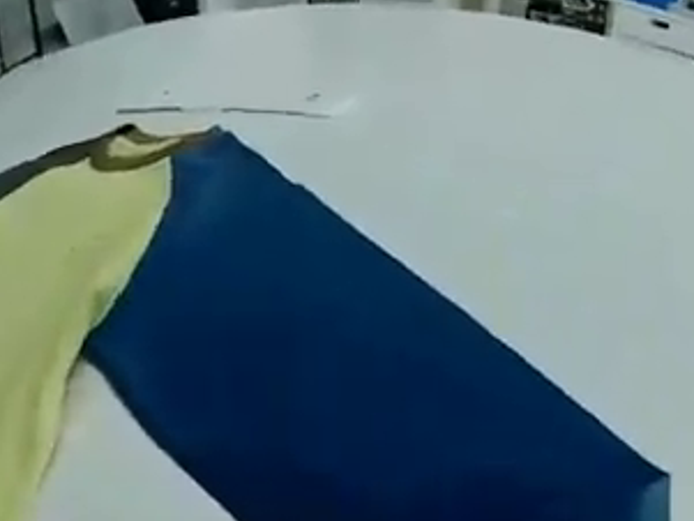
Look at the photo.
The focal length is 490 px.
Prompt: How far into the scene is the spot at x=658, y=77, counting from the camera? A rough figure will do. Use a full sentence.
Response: The spot at x=658, y=77 appears at a camera distance of 21 in.

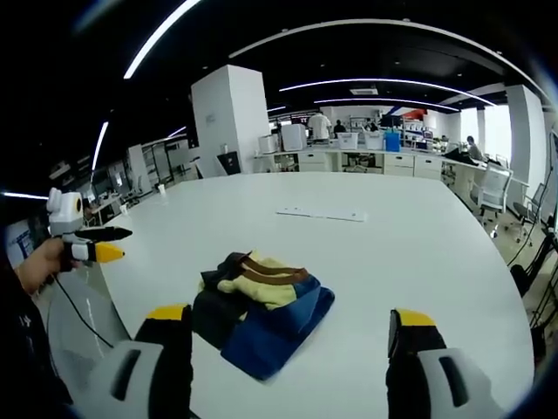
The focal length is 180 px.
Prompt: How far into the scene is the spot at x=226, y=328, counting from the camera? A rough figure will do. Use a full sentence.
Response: The spot at x=226, y=328 appears at a camera distance of 10 in.

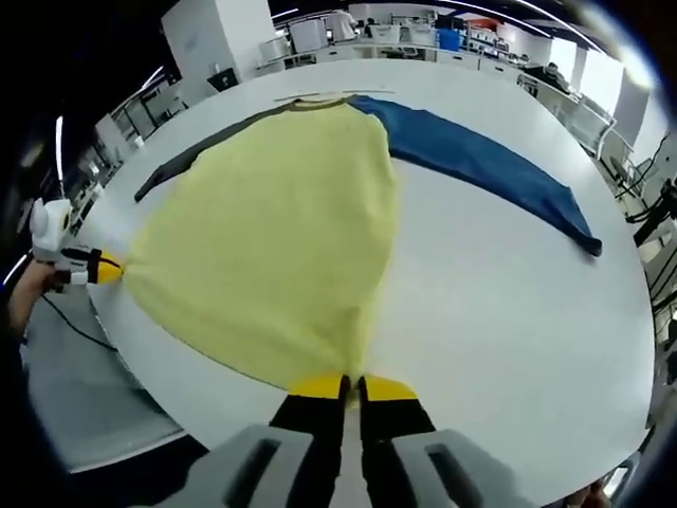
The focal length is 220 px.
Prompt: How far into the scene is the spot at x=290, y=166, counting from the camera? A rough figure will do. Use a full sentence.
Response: The spot at x=290, y=166 appears at a camera distance of 8 in.

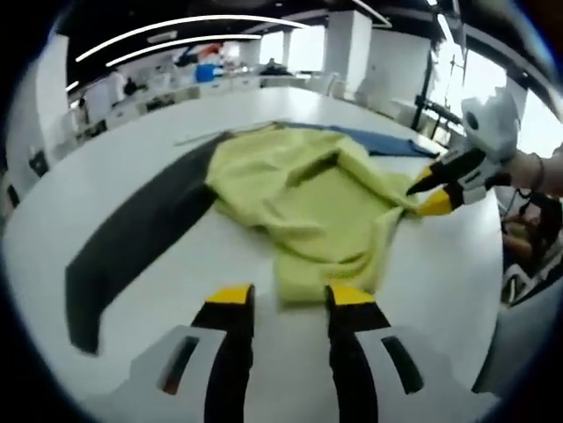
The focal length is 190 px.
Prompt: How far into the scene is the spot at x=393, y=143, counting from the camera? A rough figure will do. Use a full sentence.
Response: The spot at x=393, y=143 appears at a camera distance of 15 in.

